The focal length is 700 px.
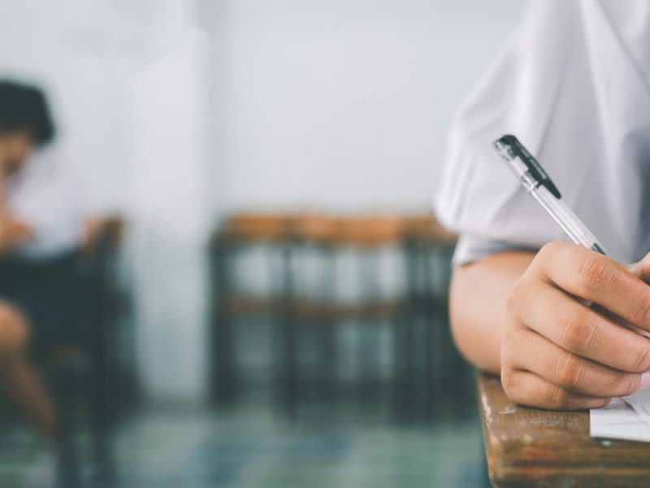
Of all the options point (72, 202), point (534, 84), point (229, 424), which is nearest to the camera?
point (534, 84)

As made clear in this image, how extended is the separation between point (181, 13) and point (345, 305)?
5.69 feet

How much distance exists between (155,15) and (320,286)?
1.71 meters

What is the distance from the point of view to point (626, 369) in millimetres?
409

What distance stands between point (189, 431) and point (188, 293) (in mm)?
780

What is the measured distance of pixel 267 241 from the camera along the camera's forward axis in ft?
11.6

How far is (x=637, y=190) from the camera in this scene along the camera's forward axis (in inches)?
24.4

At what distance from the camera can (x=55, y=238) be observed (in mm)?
2230

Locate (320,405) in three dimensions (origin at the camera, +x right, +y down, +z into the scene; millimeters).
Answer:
(-23, 814, 3514)

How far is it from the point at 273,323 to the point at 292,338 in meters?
0.36

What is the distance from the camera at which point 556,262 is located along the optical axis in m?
0.41

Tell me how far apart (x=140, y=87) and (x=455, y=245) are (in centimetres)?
181

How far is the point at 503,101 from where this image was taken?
65 cm

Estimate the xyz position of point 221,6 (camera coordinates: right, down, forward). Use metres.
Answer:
(-0.58, -1.32, 3.89)

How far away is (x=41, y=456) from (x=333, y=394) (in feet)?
4.81

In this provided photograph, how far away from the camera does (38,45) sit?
147 inches

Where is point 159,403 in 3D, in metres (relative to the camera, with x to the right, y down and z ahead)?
(-0.85, 0.82, 3.59)

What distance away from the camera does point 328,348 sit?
391 cm

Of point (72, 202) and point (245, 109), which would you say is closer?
point (72, 202)

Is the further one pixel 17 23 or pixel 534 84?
pixel 17 23

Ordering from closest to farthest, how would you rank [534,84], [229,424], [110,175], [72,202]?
[534,84] < [72,202] < [229,424] < [110,175]

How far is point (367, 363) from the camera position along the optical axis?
12.9ft

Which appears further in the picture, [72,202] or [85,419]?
[85,419]
